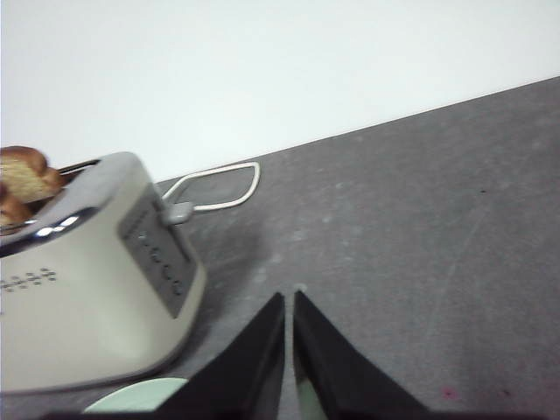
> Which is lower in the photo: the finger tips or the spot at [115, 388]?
In the photo, the spot at [115, 388] appears lower than the finger tips.
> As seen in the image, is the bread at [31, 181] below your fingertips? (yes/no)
No.
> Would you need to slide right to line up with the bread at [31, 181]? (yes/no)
No.
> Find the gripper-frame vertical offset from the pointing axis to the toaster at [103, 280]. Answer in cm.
Move 9.5 centimeters down.
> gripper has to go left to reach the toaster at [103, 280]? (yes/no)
Yes.
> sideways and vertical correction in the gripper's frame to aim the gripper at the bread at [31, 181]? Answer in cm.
Shift 24.3 centimeters left and 4.0 centimeters down.
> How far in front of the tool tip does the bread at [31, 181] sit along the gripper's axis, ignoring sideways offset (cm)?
25.7 centimeters or so.
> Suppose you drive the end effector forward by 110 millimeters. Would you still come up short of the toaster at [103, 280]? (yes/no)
Yes.
